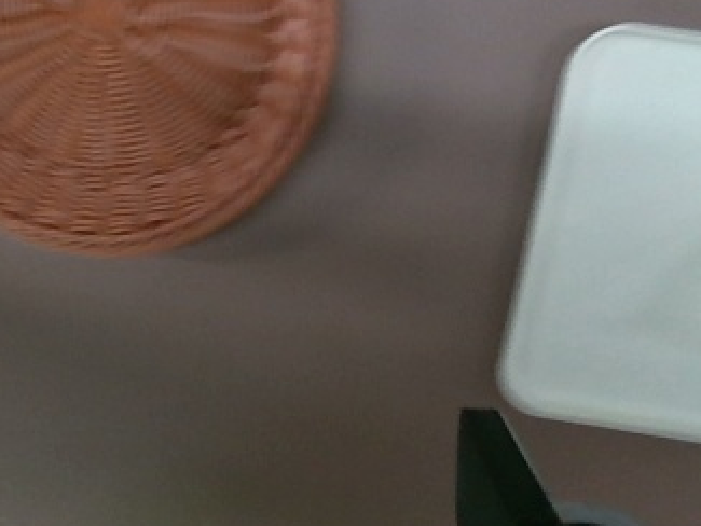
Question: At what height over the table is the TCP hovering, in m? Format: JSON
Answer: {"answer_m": 0.385}

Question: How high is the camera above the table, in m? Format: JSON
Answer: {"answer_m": 0.528}

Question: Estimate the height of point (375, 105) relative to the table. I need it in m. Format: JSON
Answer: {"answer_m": 0.000}

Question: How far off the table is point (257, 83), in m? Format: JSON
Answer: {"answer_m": 0.019}

